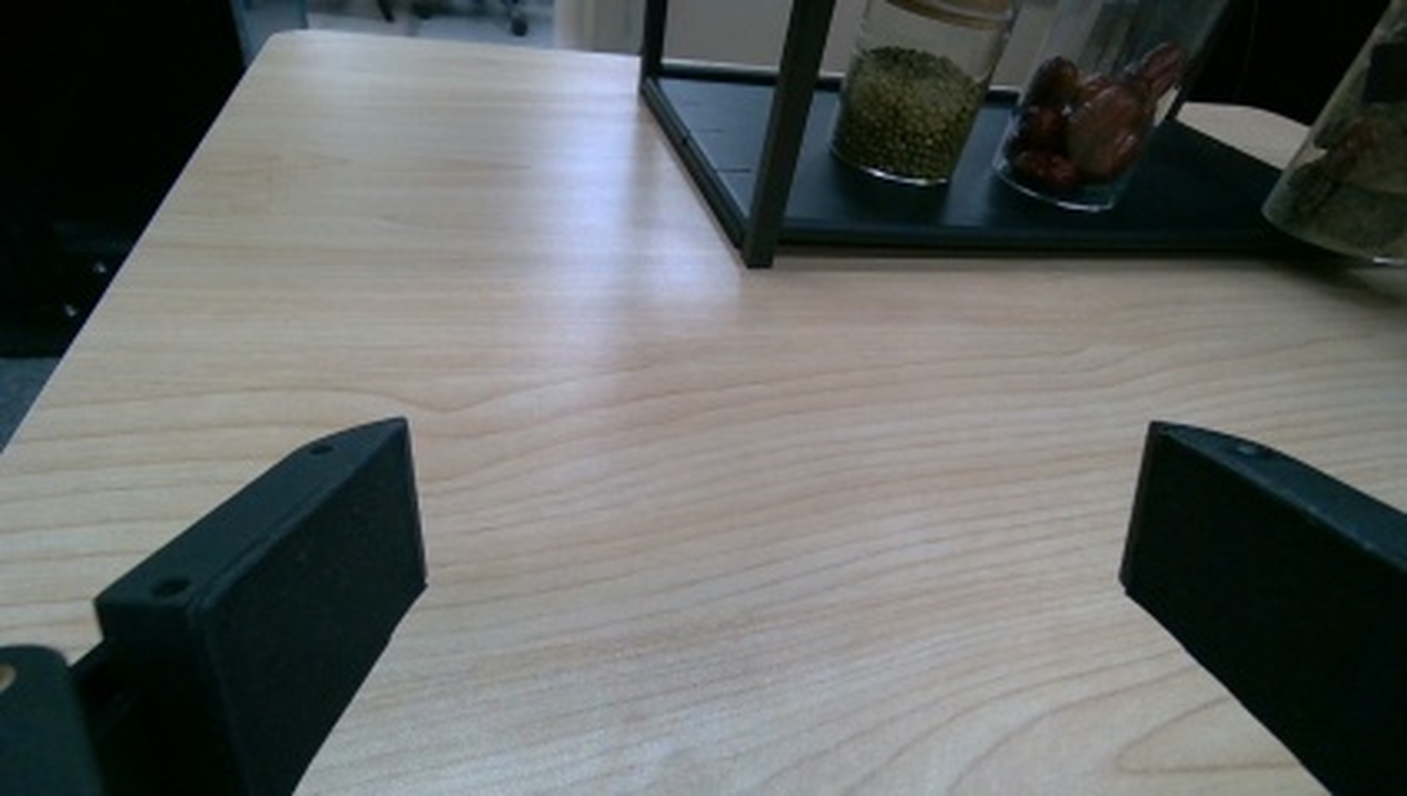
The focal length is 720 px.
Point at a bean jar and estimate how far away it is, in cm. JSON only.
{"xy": [1119, 51], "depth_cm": 30.9}
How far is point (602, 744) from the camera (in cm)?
12.6
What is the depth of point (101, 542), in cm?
14.2
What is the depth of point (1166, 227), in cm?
34.1
